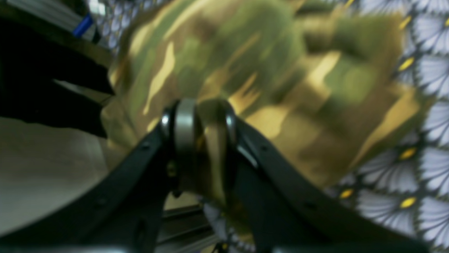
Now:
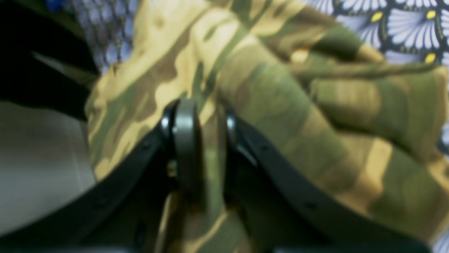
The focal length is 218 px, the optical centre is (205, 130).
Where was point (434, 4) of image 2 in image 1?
out of view
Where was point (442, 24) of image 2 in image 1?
out of view
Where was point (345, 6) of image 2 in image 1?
out of view
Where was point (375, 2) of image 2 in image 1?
out of view
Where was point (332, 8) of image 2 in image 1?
out of view
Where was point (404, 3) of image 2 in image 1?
out of view
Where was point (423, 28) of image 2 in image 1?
out of view
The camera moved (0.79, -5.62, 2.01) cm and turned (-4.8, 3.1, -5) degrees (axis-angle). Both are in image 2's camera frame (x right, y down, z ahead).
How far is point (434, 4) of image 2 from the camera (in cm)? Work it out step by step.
Same point in image 1: out of view, so can't triangulate
Depth by eye ≈ 11.3 cm
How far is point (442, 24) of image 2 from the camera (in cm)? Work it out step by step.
Same point in image 1: out of view, so can't triangulate
Depth by eye ≈ 11.0 cm
